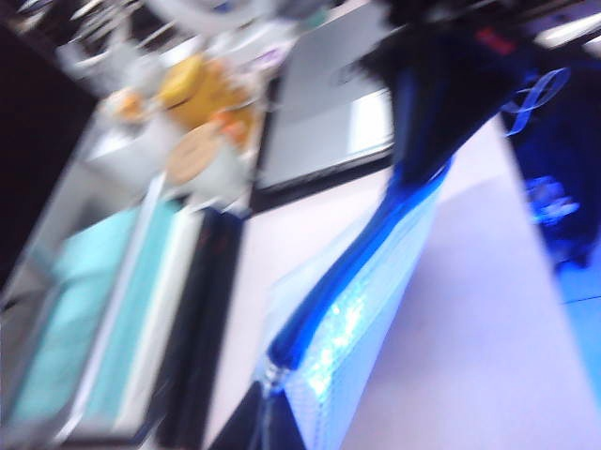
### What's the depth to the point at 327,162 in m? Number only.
0.491

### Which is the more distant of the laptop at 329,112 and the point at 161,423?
laptop at 329,112

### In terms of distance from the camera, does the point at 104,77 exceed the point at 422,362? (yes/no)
Yes.

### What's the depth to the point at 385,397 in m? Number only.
0.331

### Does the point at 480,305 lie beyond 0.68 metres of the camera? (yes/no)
No.

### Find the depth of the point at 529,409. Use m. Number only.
0.276

